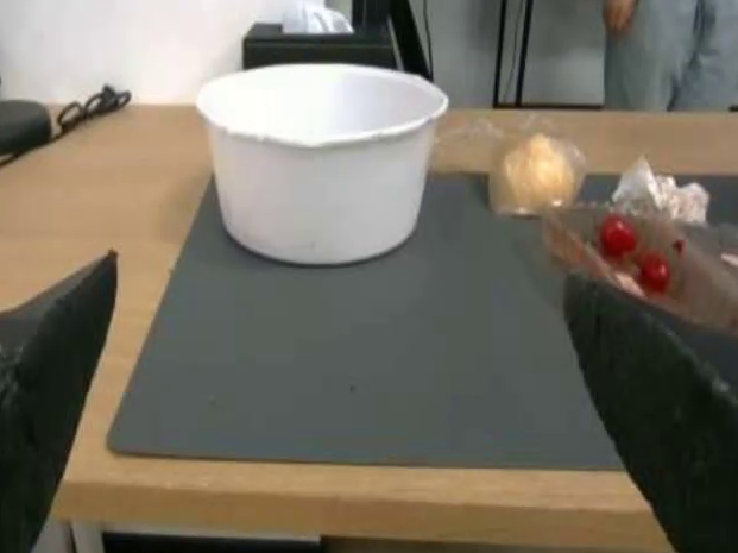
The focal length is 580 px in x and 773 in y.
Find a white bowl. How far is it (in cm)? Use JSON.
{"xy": [319, 146], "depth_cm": 44.2}
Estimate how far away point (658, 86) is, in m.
1.775
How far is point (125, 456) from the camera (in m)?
0.345
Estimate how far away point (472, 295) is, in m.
0.455
